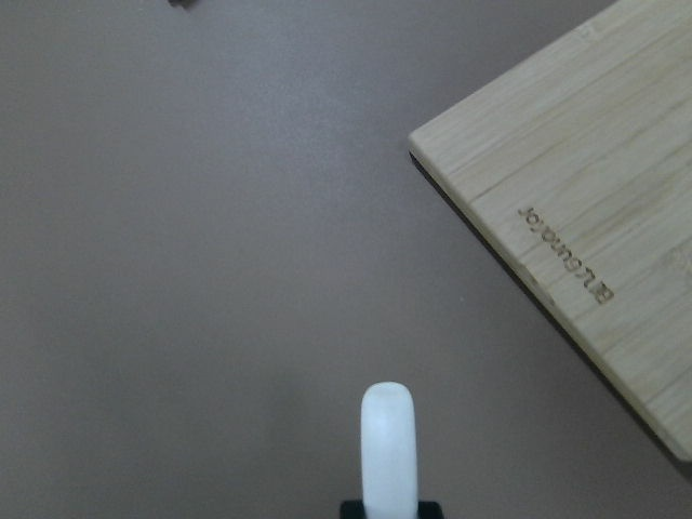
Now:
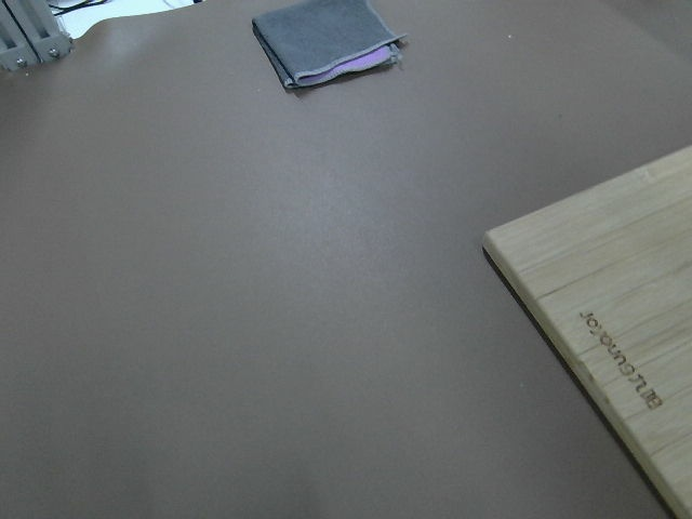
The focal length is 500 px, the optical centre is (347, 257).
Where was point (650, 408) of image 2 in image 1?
[600, 303]
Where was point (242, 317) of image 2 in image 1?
[156, 276]
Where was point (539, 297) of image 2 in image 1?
[471, 200]
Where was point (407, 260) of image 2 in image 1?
[327, 180]
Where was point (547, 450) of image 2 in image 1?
[493, 365]
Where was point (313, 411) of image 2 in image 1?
[242, 364]
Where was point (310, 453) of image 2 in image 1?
[245, 409]
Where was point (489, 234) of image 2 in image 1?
[412, 136]
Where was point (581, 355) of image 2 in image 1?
[521, 257]
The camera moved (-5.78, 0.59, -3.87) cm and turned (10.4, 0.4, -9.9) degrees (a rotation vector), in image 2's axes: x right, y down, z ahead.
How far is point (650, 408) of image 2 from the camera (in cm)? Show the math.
In image 1: (600, 303)
Lens distortion: small
Without the rotation = (600, 303) rotated by (-10.4, -0.4, 9.9) degrees = (586, 441)
Shift in x = 586 - 650 = -64 px
Pixels from centre = 586 - 347 = 239 px
Depth = (focal length × move right - pixels from centre × move ahead) / shift = (500 × (-5.78) - 239 × (-3.87)) / (-64) = (-2890 - (-924.93)) / (-64) = -1965.07 / (-64) = 30.7 cm
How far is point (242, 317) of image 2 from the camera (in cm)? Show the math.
In image 1: (156, 276)
Lens distortion: small
Without the rotation = (156, 276) rotated by (-10.4, -0.4, 9.9) degrees = (140, 334)
Shift in x = 140 - 242 = -102 px
Pixels from centre = 140 - 347 = -207 px
Depth = (focal length × move right - pixels from centre × move ahead) / shift = (500 × (-5.78) - (-207) × (-3.87)) / (-102) = (-2890 - 801.09) / (-102) = -3691.09 / (-102) = 36.2 cm
